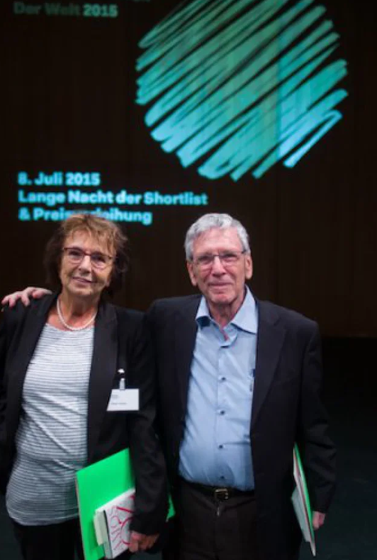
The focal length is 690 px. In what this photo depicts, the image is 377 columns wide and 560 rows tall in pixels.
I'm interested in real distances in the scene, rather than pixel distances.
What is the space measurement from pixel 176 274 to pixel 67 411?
21.8 ft

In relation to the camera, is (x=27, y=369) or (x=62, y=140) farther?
(x=62, y=140)

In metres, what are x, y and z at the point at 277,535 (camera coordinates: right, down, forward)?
(0.23, 0.65, 1.77)

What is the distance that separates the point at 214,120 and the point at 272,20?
137 cm

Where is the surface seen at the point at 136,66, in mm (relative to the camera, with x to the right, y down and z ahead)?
(-606, -2489, 8003)

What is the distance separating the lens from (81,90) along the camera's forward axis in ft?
26.2

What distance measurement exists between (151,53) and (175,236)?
7.05 ft

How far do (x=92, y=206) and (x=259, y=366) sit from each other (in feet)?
21.0

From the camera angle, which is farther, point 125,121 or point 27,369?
point 125,121

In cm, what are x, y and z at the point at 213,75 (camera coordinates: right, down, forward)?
(29, -238, 801)

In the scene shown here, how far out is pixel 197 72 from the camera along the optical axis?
26.2ft

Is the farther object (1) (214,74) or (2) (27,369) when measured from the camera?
(1) (214,74)

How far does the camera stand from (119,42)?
7971 mm

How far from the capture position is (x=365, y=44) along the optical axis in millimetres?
8307

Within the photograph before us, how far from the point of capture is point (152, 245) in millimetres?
8237

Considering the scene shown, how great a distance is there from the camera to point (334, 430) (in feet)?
16.1

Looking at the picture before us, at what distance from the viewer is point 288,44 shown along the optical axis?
8.11 meters

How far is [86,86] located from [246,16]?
205 centimetres

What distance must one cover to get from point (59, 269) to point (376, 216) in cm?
718

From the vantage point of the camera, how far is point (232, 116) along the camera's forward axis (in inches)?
317

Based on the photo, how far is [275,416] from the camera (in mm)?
1737
